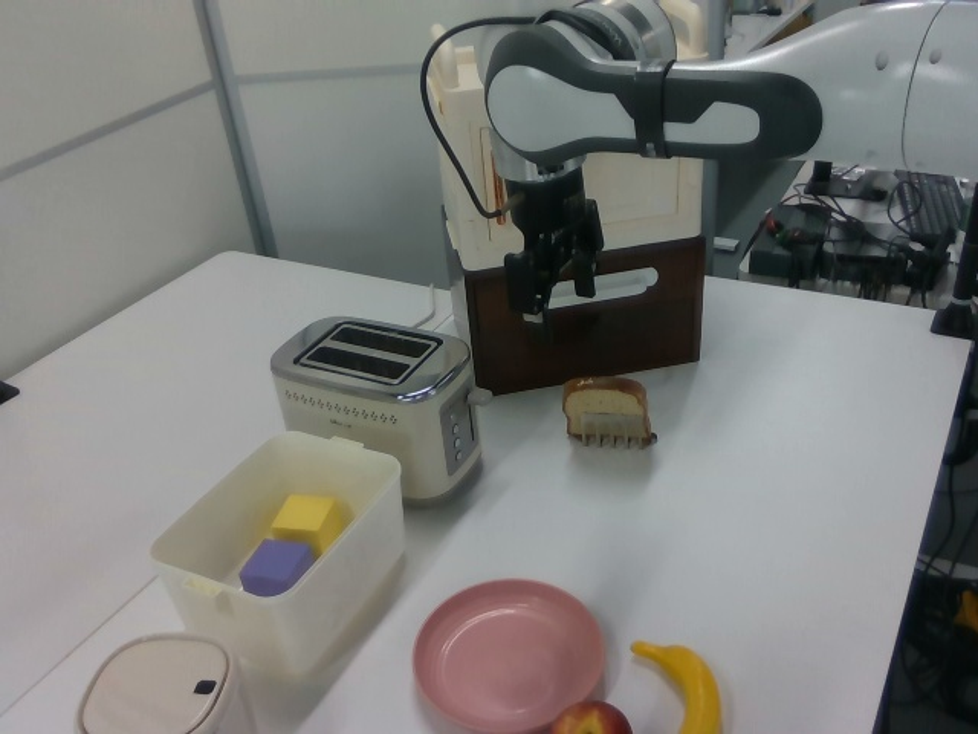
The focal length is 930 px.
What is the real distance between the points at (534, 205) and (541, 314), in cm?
11.2
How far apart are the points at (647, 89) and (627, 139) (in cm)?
4.1
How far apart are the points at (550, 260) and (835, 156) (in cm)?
32.6
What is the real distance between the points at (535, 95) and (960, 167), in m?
0.29
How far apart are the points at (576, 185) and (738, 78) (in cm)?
27.2
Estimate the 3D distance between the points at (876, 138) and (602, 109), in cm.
18.5
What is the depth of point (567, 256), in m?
0.93
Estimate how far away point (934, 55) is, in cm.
57.4
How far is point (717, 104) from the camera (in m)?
0.63
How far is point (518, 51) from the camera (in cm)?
68.8
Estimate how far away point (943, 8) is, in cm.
58.8
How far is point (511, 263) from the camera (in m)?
0.88
